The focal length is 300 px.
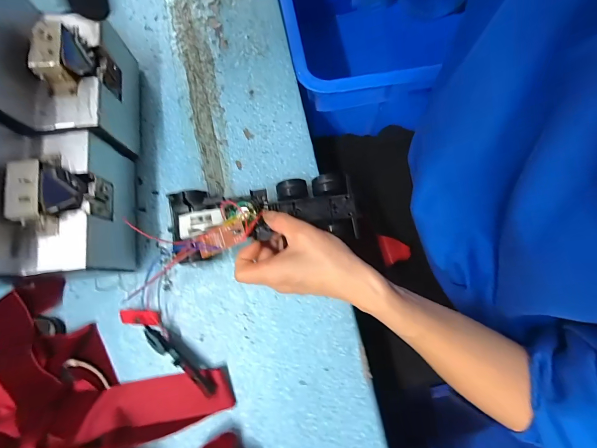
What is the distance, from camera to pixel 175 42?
14.83 inches

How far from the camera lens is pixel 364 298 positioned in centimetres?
25.2

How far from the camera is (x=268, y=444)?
0.293 m

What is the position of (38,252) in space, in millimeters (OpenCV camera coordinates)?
(-214, 23, 250)

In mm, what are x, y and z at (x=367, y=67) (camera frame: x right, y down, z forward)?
(147, -333, 649)

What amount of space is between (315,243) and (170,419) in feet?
0.734

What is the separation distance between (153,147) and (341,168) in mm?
268

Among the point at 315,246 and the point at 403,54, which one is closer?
the point at 315,246

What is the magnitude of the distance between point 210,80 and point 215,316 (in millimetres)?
275

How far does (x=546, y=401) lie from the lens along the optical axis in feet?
0.746

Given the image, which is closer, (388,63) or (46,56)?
(46,56)

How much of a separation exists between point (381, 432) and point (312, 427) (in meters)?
0.065

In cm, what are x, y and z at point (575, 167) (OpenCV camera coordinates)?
(17.7, -3.6, 19.4)

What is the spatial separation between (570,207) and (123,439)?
0.400 metres

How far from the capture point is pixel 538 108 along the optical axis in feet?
0.704

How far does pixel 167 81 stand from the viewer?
0.368m

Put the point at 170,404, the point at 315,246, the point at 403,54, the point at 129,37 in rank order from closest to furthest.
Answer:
the point at 315,246 → the point at 170,404 → the point at 129,37 → the point at 403,54

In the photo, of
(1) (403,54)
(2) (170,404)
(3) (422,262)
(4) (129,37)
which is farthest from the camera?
(1) (403,54)

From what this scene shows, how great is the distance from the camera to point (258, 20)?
0.382m

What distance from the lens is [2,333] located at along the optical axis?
0.992 ft

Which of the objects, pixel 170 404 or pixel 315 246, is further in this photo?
pixel 170 404

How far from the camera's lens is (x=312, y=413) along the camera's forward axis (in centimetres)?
29.7

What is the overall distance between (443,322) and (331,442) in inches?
6.23
